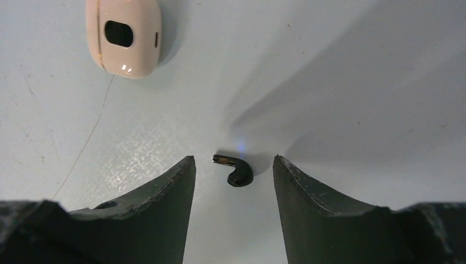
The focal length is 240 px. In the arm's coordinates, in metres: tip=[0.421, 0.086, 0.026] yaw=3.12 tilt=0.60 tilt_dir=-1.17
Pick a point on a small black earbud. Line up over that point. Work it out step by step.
Small black earbud: at (242, 176)
Where the gripper would land: (239, 151)
Gap right in the image ~ 0.003 m
Gap up in the image ~ -0.016 m
Image right, in the arm's axes = (cos(yaw), sin(yaw)) = (cos(3.12), sin(3.12)) = (-1.000, 0.022)
Image up, in the arm's axes = (-sin(yaw), cos(yaw)) = (-0.022, -1.000)
Move = gap right * image right + gap up * image up = 0.003 * (-1.000, 0.022) + (-0.016) * (-0.022, -1.000) = (-0.003, 0.016) m
New position = tip + move = (0.421, 0.086) + (-0.003, 0.016) = (0.418, 0.102) m
Distance to move = sqrt((-0.003)**2 + 0.016**2) = 0.016 m
Already lined up (within 0.02 m)? 0.016 < 0.02, so yes
